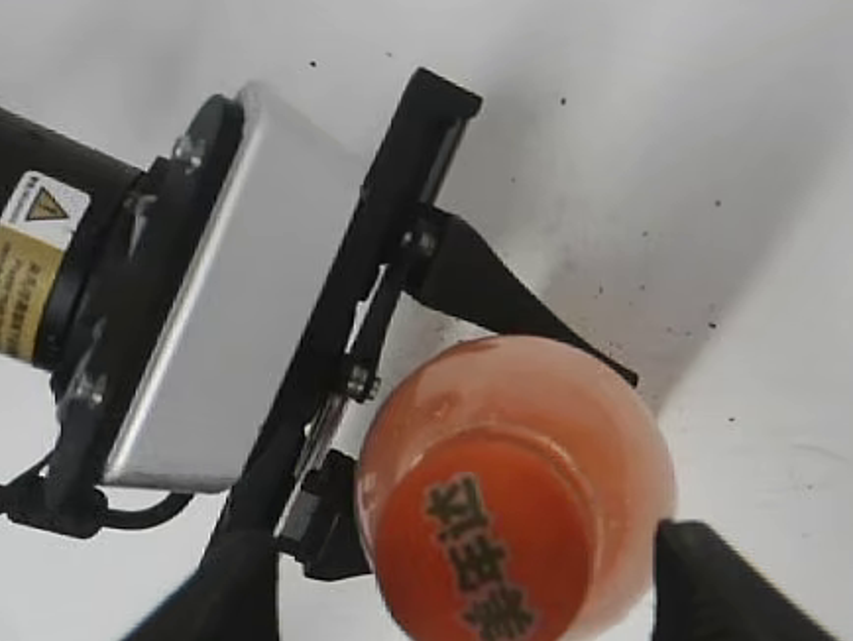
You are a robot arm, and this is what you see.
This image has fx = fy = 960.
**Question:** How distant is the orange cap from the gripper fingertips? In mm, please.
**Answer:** approx 10mm

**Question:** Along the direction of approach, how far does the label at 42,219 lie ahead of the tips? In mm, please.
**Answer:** Looks like 115mm.

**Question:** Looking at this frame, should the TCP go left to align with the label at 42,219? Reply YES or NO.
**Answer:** YES

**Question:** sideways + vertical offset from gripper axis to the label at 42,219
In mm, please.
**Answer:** Shift 92mm left and 21mm up.

